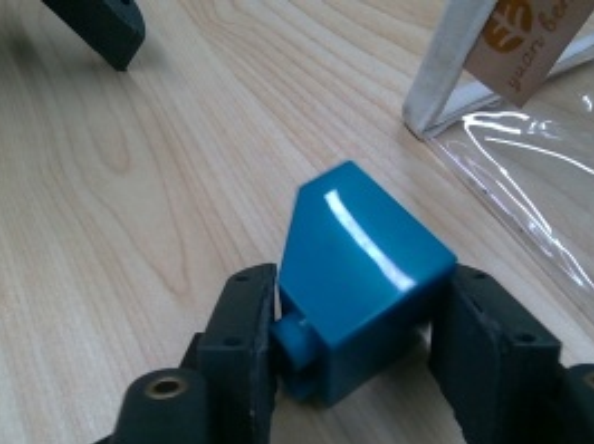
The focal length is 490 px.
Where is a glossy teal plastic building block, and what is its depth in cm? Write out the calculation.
Pixel: (369, 266)
Edge pixels: (282, 349), (405, 211)
Size in pixels = √((405 − 282)² + (349 − 211)²) = 185 px
Physical size ≈ 3.2 cm
Distance from the camera = focal length × physical size ÷ size in pixels = 490 × 3.2 ÷ 185 = 8.5 cm
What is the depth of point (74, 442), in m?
0.101
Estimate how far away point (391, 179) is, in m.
0.138
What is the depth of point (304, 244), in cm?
8.3
